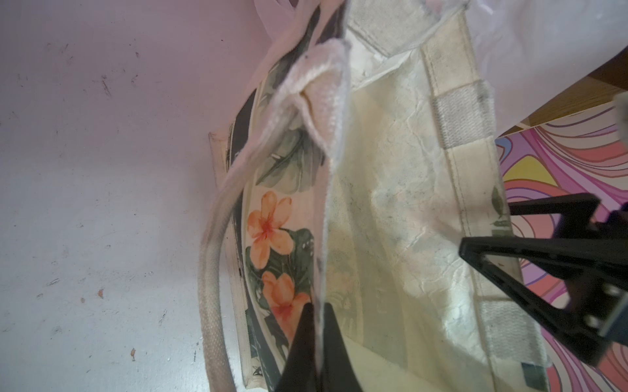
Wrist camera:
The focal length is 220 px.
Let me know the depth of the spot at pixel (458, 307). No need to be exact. Roughly 18 cm.
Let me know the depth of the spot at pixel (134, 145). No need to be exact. Roughly 24 cm.
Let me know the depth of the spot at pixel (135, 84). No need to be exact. Roughly 25 cm.
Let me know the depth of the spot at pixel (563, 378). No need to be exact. Roughly 54 cm.
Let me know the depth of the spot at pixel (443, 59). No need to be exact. Roughly 16 cm.
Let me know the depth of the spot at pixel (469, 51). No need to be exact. Roughly 15 cm.
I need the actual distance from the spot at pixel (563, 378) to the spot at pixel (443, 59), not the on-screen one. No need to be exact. Roughly 83 cm.
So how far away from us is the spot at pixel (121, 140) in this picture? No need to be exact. Roughly 24 cm.
